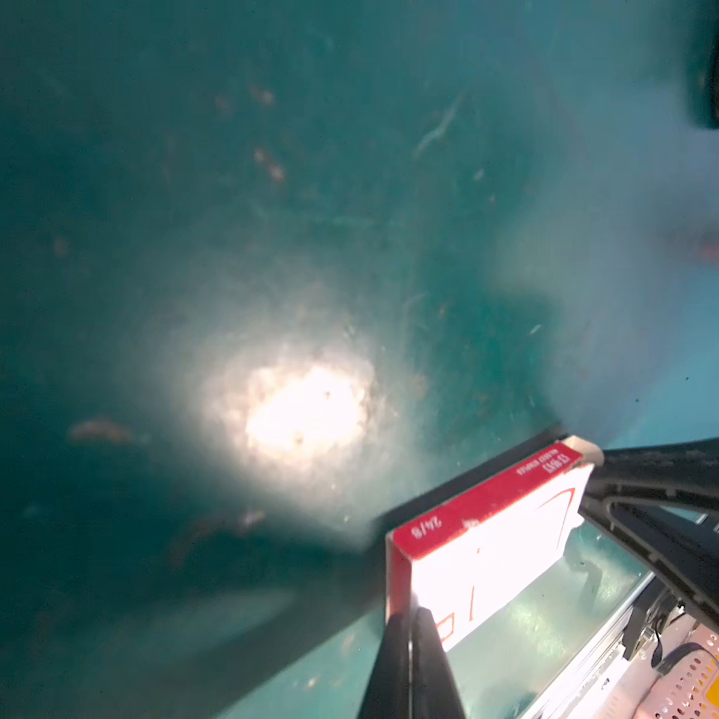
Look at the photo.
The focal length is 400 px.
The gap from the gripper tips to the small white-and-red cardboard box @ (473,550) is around 2.2 cm.
